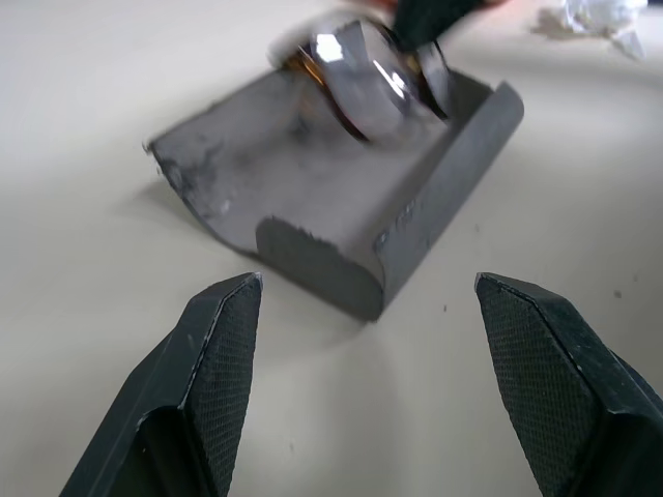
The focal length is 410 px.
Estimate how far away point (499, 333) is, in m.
0.092
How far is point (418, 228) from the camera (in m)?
0.150
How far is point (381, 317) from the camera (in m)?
0.143
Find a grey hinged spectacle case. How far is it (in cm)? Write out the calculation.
Position in the image: (341, 224)
Endpoints: (253, 81), (448, 224)
Size in the image = sqrt((448 - 253)^2 + (224 - 81)^2) = 242 px
Physical size ≈ 10.8 cm
Depth = focal length * physical size / size in the image = 410 * 10.8 / 242 = 18.3 cm
